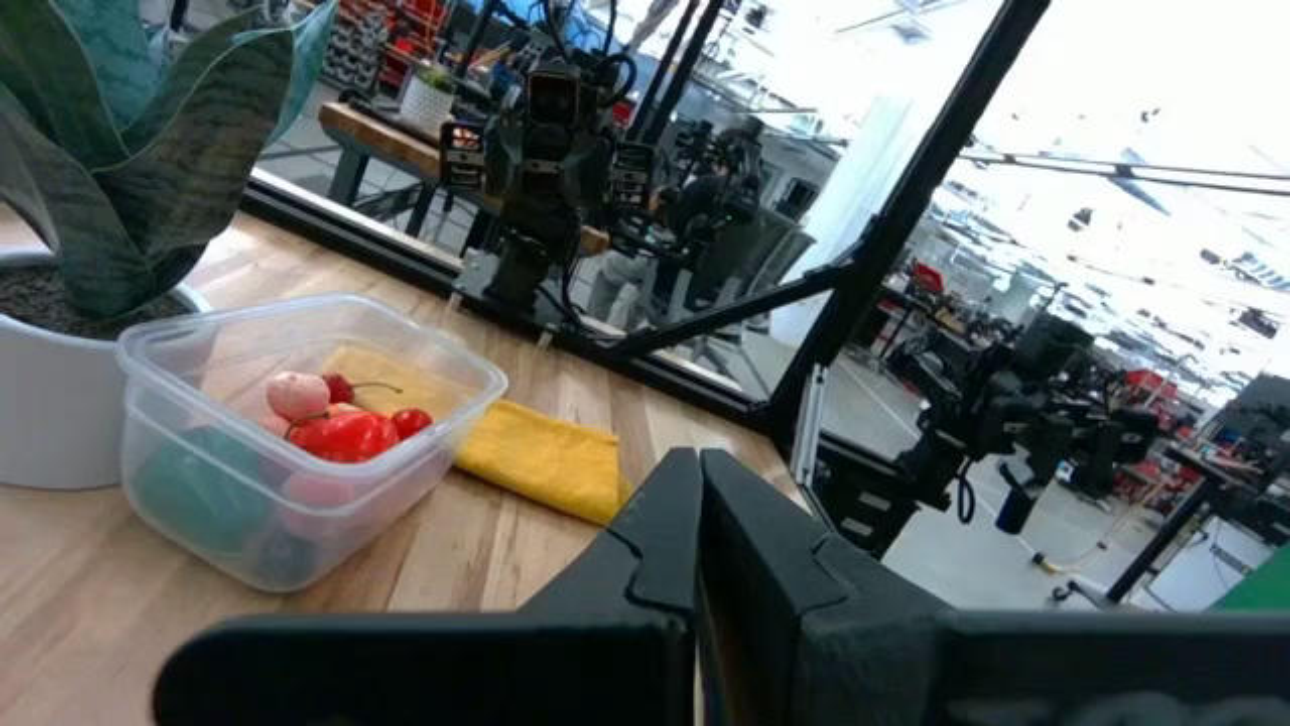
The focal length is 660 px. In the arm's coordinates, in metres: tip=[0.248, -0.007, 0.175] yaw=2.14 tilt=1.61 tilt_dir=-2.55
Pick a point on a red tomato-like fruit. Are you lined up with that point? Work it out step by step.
Red tomato-like fruit: pixel (410, 414)
Going straight down, the gripper lands: below the picture
Gap right in the picture ≈ -0.099 m
Gap up in the picture ≈ 0.270 m
Picture right, in the arm's axes = (cos(yaw), sin(yaw)) = (cos(2.14), sin(2.14)) = (-0.539, 0.842)
Picture up, in the arm's axes = (-sin(yaw), cos(yaw)) = (-0.842, -0.539)
Move = gap right × picture right + gap up × picture up = -0.099 × (-0.539, 0.842) + 0.270 × (-0.842, -0.539) = (-0.174, -0.229) m
Goal = tip + move = (0.248, -0.007) + (-0.174, -0.229) = (0.074, -0.236) m
Length of the move = √((-0.174)² + (-0.229)²) = 0.288 m
Lined up (within 0.02 m)? 0.288 ≥ 0.02, so no
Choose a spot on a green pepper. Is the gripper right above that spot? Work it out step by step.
Green pepper: pixel (190, 495)
Going straight down, the gripper lands: below the picture
Gap right in the picture ≈ -0.147 m
Gap up in the picture ≈ 0.143 m
Picture right, in the arm's axes = (cos(yaw), sin(yaw)) = (cos(2.14), sin(2.14)) = (-0.539, 0.842)
Picture up, in the arm's axes = (-sin(yaw), cos(yaw)) = (-0.842, -0.539)
Move = gap right × picture right + gap up × picture up = -0.147 × (-0.539, 0.842) + 0.143 × (-0.842, -0.539) = (-0.041, -0.201) m
Goal = tip + move = (0.248, -0.007) + (-0.041, -0.201) = (0.207, -0.208) m
Length of the move = √((-0.041)² + (-0.201)²) = 0.205 m
Lined up (within 0.02 m)? 0.205 ≥ 0.02, so no
